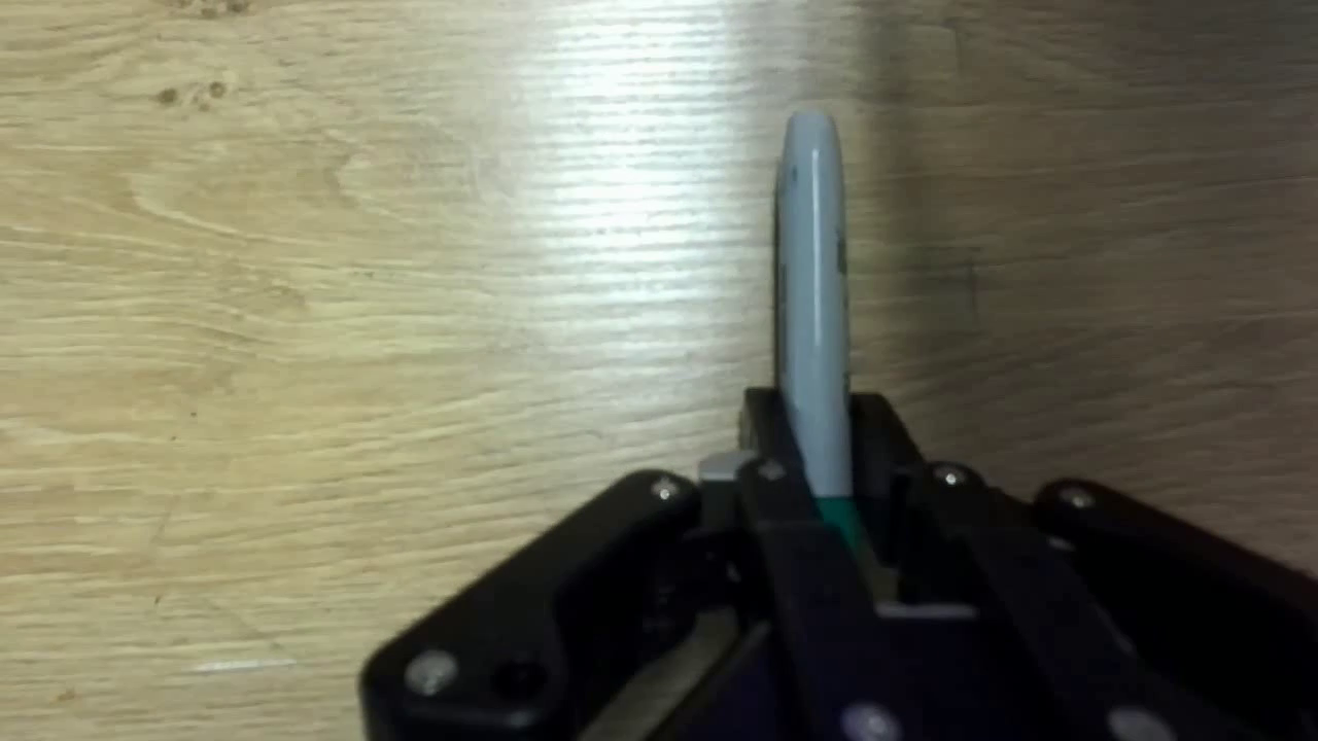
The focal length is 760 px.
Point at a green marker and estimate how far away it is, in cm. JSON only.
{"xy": [812, 277], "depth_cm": 15.6}
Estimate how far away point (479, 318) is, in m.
0.176
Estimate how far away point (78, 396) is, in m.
0.168
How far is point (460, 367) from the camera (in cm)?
17.4
